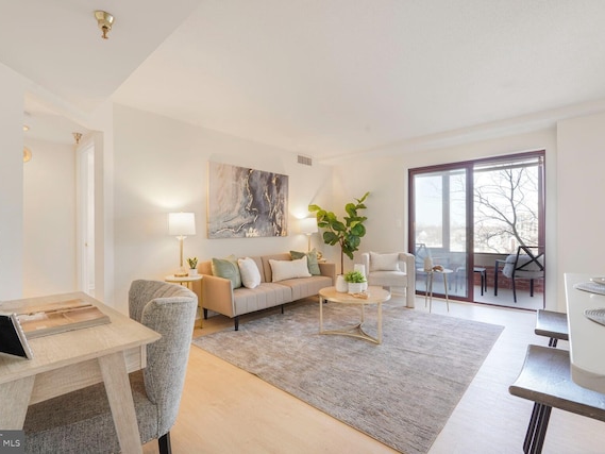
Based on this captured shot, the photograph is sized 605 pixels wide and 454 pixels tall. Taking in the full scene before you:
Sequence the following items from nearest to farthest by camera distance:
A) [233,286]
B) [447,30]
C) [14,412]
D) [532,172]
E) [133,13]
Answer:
[14,412] < [133,13] < [447,30] < [233,286] < [532,172]

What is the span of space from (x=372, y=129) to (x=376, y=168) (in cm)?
153

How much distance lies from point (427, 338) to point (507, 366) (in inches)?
28.4

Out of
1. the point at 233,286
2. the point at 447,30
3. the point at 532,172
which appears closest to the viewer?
the point at 447,30

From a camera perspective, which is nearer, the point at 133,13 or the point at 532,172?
the point at 133,13

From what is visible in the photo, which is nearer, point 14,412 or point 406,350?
point 14,412

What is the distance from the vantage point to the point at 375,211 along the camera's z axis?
5.69 metres

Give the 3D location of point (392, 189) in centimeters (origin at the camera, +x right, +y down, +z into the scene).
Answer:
(167, -69, 547)

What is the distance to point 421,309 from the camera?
4.31 metres

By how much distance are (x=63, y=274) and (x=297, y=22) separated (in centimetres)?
463

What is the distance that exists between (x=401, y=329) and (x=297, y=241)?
8.39 ft

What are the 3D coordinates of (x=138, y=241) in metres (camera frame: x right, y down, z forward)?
(-1.95, 0.18, 3.37)

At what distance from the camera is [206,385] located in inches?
88.5

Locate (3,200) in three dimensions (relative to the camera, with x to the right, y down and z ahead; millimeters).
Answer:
(-1913, -169, 1781)

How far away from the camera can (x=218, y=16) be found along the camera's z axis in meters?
1.89

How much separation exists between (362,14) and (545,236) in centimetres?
405

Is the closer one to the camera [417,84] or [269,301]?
[417,84]

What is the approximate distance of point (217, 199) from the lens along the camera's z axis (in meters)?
4.11

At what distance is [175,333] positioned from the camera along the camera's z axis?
4.01 ft

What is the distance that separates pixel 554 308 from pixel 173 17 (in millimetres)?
5220

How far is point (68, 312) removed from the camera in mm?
1278

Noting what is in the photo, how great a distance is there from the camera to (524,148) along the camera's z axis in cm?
432

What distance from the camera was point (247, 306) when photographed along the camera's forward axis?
3442 mm
